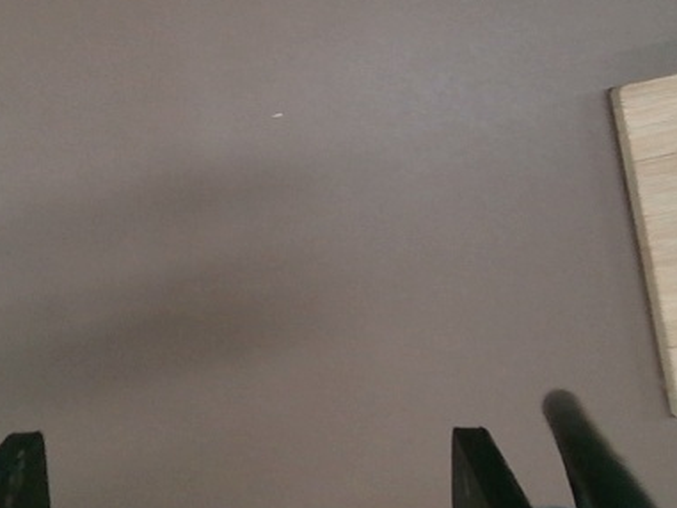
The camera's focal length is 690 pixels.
camera depth of point (272, 297) (m):
0.49
point (654, 476) camera range (m):
0.52
point (102, 109) depth estimate (m):
0.46
